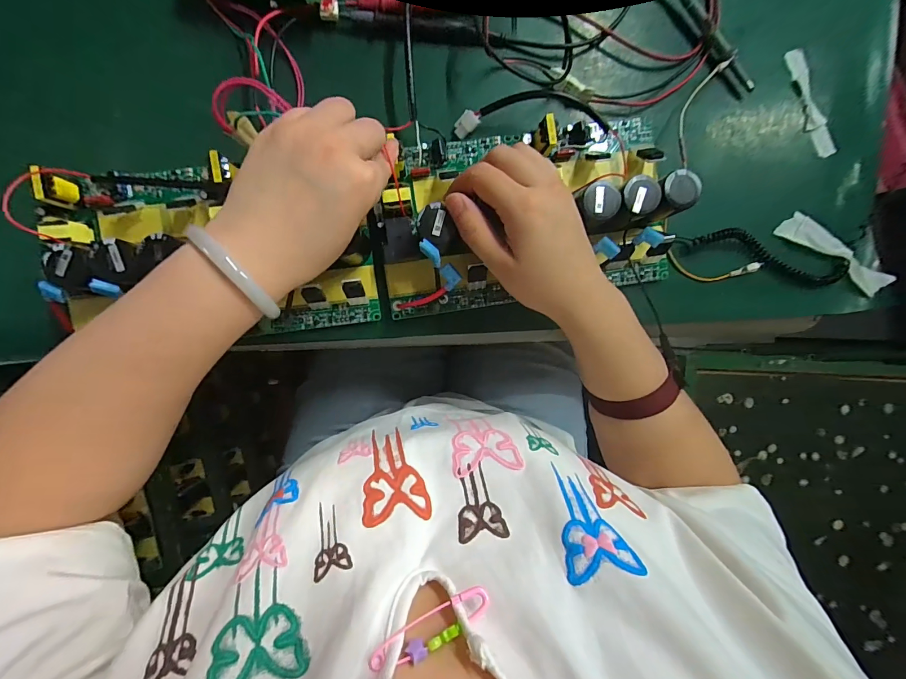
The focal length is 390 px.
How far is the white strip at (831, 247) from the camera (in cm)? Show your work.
Endpoints: (783, 220), (883, 287)
Actual span ~ 11.0 cm
Span in pixels = sqrt((883 - 783)**2 + (287 - 220)**2) = 120 px
Depth = focal length * actual span / span in pixels = 390 * 11.0 / 120 = 35.8 cm
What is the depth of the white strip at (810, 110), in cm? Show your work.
Endpoints: (790, 50), (826, 158)
Actual span ~ 10.1 cm
Span in pixels = sqrt((826 - 790)**2 + (158 - 50)**2) = 114 px
Depth = focal length * actual span / span in pixels = 390 * 10.1 / 114 = 34.6 cm
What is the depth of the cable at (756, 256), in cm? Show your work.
Endpoints: (680, 237), (838, 281)
Actual span ~ 14.7 cm
Span in pixels = sqrt((838 - 680)**2 + (281 - 237)**2) = 164 px
Depth = focal length * actual span / span in pixels = 390 * 14.7 / 164 = 35.0 cm
